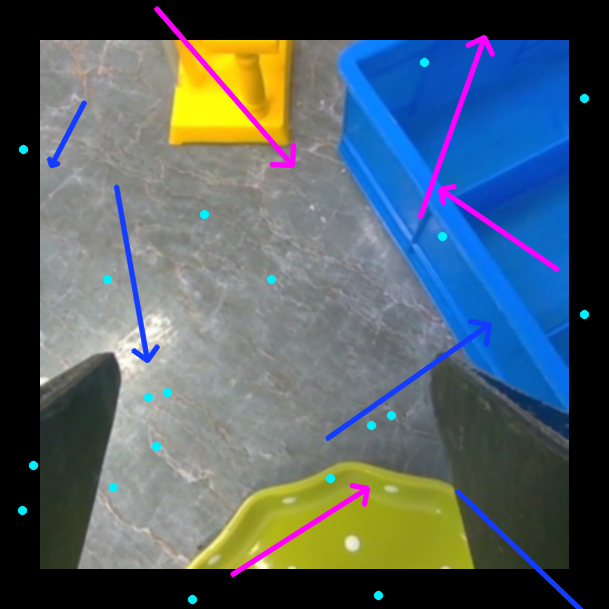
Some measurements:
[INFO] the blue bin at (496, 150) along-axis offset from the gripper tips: 21.8 cm
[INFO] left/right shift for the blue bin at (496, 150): right: 14.2 cm
